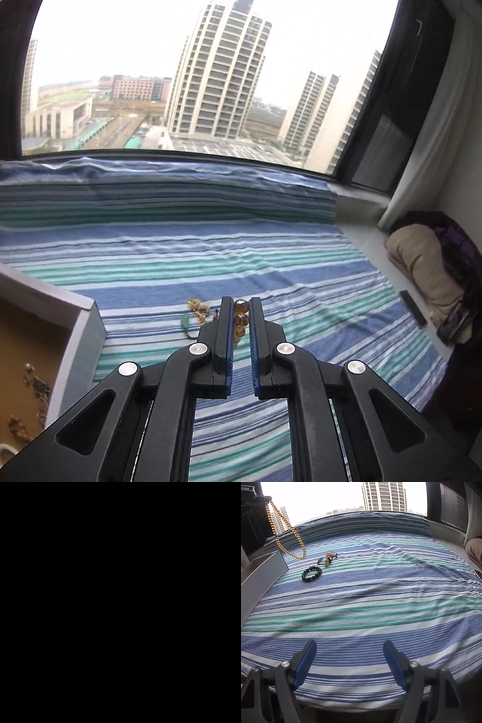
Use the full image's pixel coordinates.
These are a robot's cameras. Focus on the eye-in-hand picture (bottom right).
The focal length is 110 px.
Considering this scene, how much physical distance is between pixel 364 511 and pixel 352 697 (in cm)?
75.9

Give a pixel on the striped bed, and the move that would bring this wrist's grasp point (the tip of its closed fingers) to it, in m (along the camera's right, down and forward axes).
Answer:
[369, 602], offset (0.027, -0.044, 0.092)

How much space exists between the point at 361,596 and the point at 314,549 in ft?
1.24

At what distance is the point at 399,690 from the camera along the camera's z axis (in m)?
0.11

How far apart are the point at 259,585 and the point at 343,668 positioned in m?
0.35

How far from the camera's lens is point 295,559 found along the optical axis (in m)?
0.41

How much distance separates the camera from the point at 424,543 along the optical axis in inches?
16.60

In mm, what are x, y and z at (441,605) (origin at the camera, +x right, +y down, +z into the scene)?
(173, 2, 199)

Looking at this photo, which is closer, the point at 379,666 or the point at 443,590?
the point at 379,666

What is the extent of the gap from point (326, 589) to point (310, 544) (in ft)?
1.44

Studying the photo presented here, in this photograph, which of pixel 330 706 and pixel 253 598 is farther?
pixel 253 598

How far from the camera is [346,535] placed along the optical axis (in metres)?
0.54

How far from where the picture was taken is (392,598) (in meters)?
0.22

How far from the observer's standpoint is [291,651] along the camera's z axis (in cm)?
15.7

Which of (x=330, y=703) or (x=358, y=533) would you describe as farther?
(x=358, y=533)

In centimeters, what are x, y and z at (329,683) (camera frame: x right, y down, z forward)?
(-4.3, 11.3, 12.5)

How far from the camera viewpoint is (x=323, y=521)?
0.49m

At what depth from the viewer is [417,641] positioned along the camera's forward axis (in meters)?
0.16
